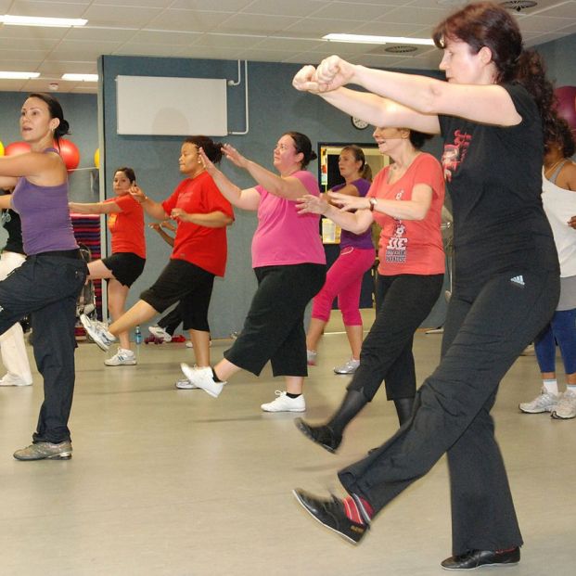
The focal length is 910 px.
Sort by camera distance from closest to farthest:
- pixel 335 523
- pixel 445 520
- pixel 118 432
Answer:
pixel 335 523 < pixel 445 520 < pixel 118 432

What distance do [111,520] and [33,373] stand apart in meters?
3.78

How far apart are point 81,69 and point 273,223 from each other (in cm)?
630

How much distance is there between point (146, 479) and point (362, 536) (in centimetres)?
155

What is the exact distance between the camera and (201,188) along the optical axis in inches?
228

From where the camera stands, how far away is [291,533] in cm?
290

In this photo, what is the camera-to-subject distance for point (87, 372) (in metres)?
6.57

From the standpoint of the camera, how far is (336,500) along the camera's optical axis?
2.28 m

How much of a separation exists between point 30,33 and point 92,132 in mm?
4686

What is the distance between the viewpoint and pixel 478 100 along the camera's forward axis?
2096 millimetres

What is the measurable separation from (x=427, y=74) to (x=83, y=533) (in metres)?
8.22

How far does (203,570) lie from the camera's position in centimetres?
257

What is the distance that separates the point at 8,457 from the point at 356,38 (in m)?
5.94

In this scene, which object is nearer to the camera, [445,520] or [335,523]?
[335,523]

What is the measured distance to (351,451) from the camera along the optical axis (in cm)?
411

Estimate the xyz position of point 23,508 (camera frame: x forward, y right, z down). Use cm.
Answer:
(320, -93, 78)

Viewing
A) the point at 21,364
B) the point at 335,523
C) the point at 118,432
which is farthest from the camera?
the point at 21,364

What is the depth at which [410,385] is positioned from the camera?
3.85 meters

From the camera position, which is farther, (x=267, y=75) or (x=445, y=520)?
(x=267, y=75)

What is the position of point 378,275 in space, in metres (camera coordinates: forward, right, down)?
(3.93, 0.39, -0.06)

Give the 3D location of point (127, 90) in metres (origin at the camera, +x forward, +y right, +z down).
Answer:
(9.07, -1.60, -1.97)

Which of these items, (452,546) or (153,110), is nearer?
(452,546)

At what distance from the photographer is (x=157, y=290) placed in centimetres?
583
